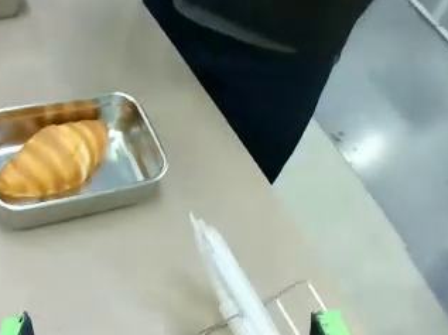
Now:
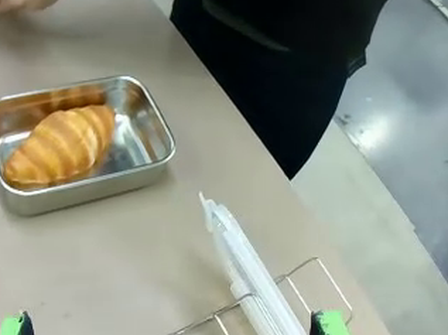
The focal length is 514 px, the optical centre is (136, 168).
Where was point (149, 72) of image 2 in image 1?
[143, 89]
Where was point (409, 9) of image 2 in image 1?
[406, 27]
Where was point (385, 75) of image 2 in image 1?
[379, 93]
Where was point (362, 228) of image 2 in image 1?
[353, 245]
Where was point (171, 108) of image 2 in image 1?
[164, 125]
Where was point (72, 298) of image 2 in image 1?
[60, 314]
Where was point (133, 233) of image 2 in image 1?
[123, 251]
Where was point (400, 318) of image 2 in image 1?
out of view
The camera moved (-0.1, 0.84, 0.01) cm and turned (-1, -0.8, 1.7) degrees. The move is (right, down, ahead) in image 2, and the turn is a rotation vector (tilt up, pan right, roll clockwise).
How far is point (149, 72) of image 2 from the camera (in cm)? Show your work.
In image 1: (143, 89)
Lens distortion: small
Without the rotation = (143, 89) rotated by (1, 0.8, -1.7) degrees = (148, 79)
Parallax in y = 79 − 72 = 7 px, too small to triangulate
Depth ≈ 66.5 cm
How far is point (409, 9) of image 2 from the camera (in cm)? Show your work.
In image 1: (406, 27)
Lens distortion: too large to triangulate
Depth ≈ 258.4 cm
